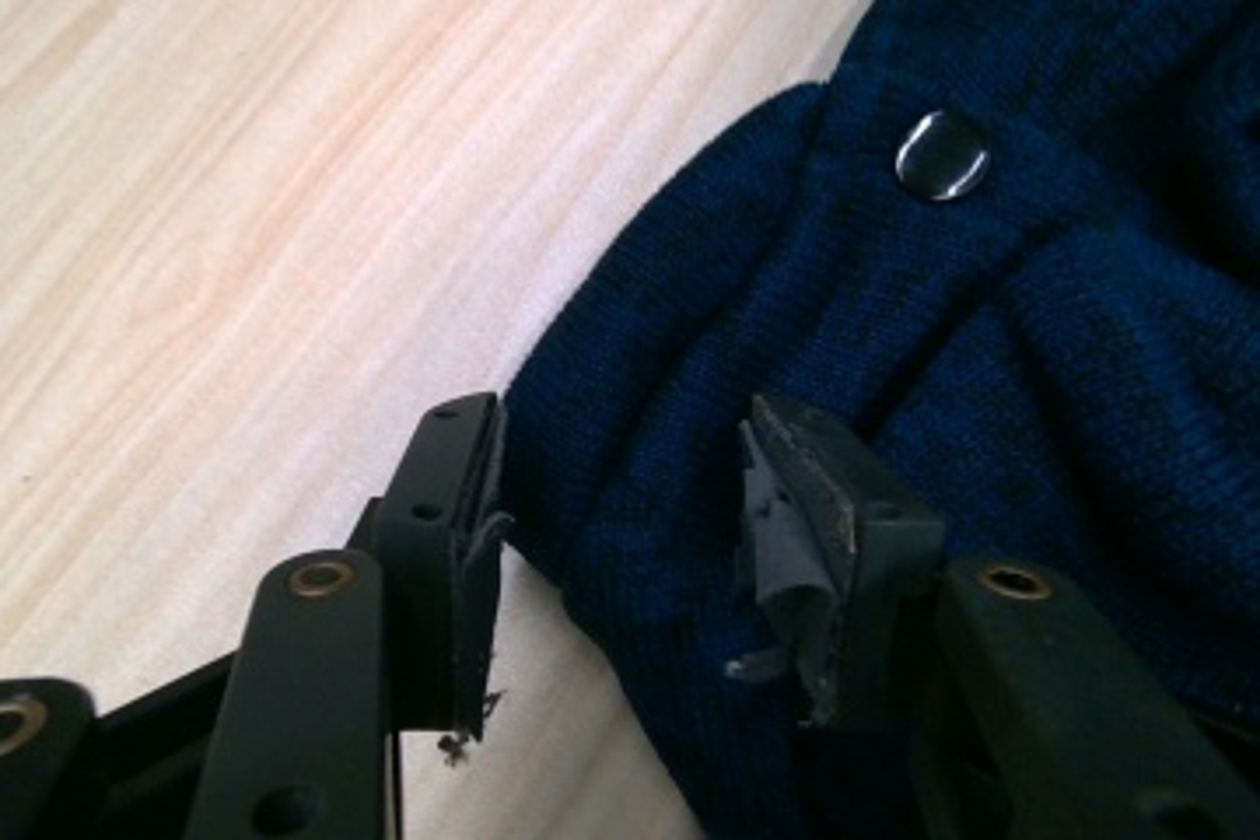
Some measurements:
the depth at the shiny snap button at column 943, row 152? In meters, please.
The depth is 0.11 m.
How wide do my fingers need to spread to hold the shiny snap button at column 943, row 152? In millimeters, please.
Probably around 12 mm.
